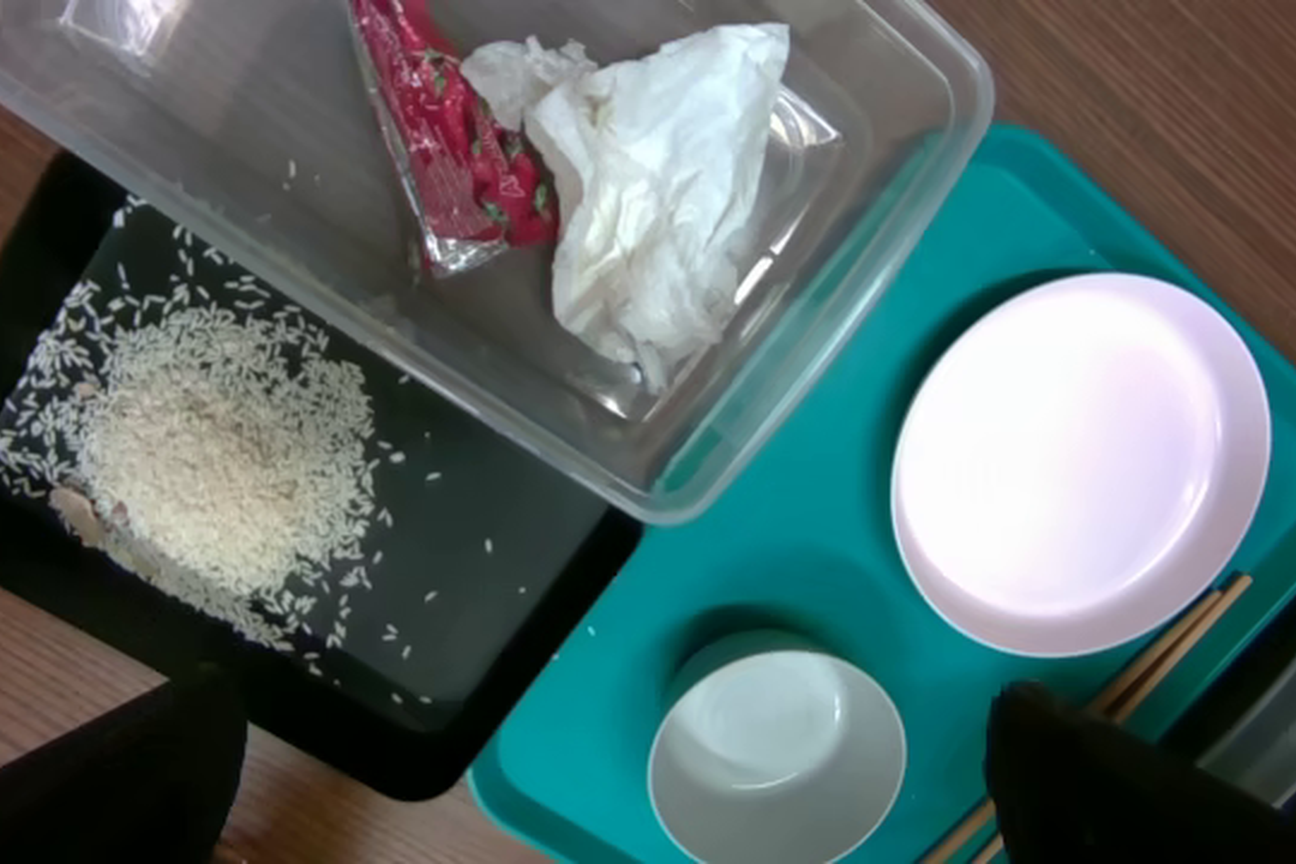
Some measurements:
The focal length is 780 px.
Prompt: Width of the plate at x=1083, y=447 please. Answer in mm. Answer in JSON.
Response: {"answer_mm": 190}

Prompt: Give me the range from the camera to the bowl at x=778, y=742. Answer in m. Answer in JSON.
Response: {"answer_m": 0.407}

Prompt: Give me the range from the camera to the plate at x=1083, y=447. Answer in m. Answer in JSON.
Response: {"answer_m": 0.383}

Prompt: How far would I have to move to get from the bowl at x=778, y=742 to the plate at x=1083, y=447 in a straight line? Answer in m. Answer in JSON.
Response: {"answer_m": 0.214}

